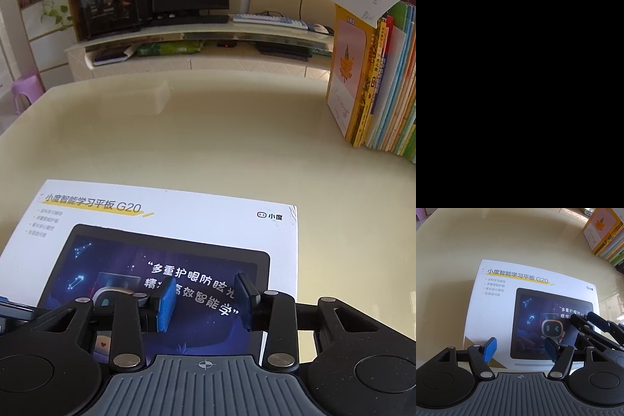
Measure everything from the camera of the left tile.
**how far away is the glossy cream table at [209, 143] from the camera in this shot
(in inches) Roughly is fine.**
15 in

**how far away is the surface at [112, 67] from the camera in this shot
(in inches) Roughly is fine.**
46 in

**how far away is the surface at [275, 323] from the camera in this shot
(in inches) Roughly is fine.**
3 in

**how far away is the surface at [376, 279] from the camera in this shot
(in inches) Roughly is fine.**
9 in

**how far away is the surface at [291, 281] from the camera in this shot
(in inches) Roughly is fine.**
6 in

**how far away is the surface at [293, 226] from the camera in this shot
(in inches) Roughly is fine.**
7 in

